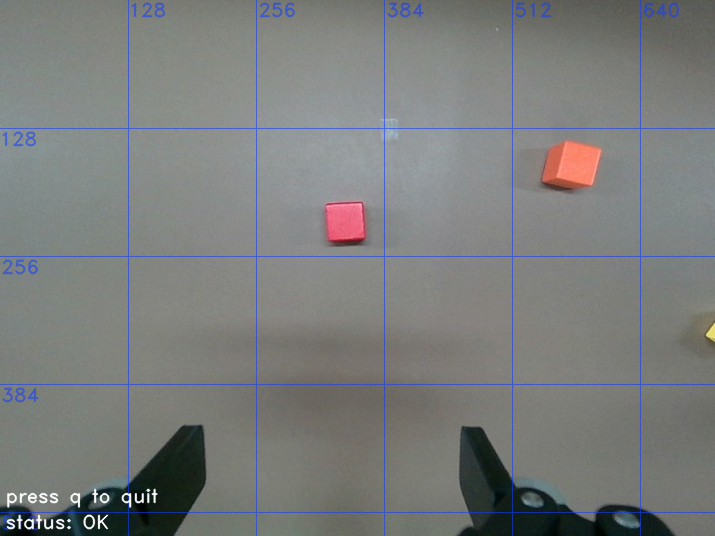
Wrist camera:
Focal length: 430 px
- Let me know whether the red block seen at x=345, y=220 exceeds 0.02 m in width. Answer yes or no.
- yes
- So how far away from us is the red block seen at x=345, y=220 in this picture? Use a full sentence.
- Relative to the camera, the red block seen at x=345, y=220 sits at a depth of 0.558 m.
